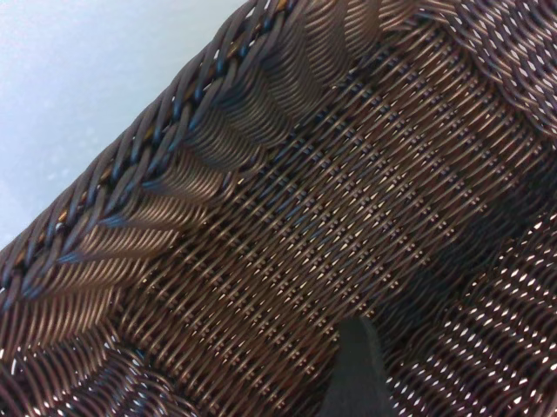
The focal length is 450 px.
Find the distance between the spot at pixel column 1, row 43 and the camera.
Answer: ~223 millimeters
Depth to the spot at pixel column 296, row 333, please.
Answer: ~256 millimeters
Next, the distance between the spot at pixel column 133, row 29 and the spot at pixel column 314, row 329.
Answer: ~187 millimeters
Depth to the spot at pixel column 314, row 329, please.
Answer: ~256 millimeters
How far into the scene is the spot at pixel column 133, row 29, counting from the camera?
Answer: ~226 millimeters
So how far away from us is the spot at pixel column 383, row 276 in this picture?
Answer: ~255 millimeters
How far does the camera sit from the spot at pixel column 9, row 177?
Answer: ~232 millimeters
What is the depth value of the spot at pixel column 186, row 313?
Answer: ~250 millimeters
